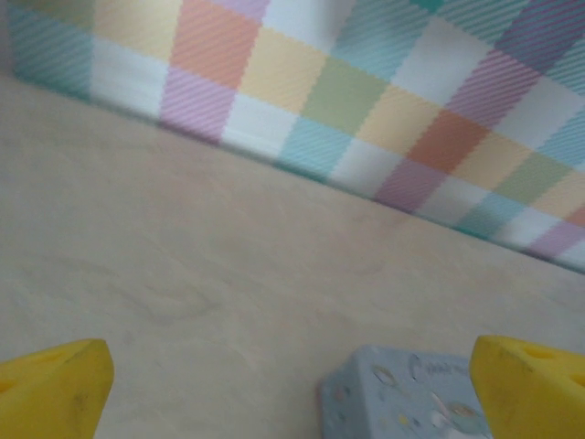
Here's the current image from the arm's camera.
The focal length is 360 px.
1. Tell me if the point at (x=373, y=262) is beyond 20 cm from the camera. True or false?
true
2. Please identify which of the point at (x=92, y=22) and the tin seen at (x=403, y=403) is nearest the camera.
the tin seen at (x=403, y=403)
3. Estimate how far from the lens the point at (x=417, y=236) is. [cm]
55.9 cm
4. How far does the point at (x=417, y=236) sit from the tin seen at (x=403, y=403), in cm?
33.5 cm
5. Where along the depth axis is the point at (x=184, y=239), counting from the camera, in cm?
37.5 cm
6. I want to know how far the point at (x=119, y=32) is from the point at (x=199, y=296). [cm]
31.4 cm
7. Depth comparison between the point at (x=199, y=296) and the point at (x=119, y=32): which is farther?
the point at (x=119, y=32)
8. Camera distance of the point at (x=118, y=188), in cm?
38.3 cm
